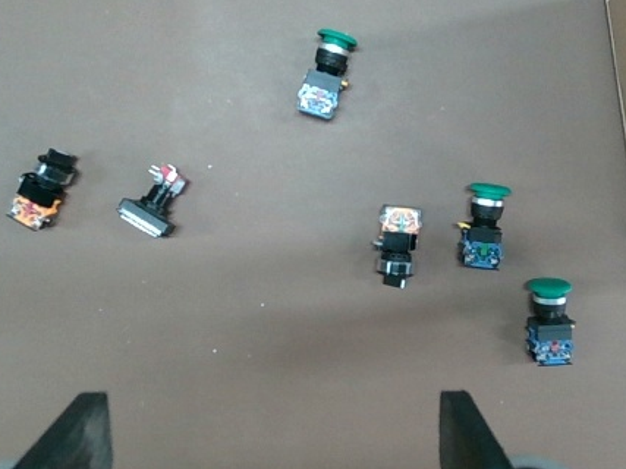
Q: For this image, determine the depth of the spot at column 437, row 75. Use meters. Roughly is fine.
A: 0.53m
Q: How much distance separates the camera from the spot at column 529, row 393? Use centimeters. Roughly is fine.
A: 57cm
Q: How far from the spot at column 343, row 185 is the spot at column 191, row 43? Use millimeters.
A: 200mm
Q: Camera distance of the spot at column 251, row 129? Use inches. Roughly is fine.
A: 21in
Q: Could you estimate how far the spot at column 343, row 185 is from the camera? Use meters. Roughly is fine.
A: 0.55m
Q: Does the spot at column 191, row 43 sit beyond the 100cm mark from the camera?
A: no
